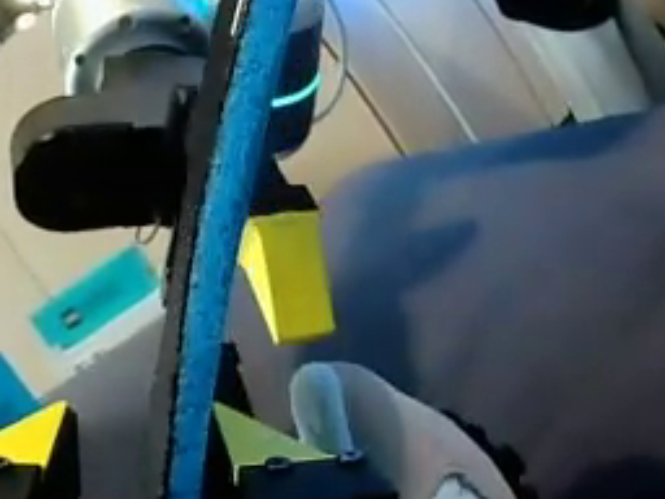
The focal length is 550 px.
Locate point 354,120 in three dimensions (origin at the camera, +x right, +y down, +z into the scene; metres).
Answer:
(0.103, -0.511, 2.205)

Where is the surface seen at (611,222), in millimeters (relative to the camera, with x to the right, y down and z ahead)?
(189, -12, 331)

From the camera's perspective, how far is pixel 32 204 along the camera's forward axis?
0.221 meters

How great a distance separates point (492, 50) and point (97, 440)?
7.934 feet

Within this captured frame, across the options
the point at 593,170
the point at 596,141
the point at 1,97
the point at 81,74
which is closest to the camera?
the point at 81,74

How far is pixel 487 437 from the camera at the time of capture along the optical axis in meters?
0.249

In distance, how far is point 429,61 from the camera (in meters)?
2.352

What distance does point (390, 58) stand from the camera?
2.222 metres

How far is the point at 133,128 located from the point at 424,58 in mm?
2322

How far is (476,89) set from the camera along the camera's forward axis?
2.429 metres

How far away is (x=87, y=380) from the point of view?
32.15 inches

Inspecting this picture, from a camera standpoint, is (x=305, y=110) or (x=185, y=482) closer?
(x=185, y=482)

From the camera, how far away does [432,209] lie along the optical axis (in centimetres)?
58.9

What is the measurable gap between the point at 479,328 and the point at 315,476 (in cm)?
27.0

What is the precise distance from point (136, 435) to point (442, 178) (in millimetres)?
446

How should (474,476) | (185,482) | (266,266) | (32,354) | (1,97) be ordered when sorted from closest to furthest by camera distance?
1. (185,482)
2. (474,476)
3. (266,266)
4. (1,97)
5. (32,354)

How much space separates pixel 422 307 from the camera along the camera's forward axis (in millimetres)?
411

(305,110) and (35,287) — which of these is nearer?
(305,110)

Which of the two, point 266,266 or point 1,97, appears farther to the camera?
point 1,97

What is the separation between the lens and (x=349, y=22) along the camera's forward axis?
2149mm

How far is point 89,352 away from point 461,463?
164.0 centimetres

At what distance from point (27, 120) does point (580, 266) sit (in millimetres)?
319

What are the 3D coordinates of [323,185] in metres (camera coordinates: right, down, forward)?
(-0.034, -0.252, 2.212)
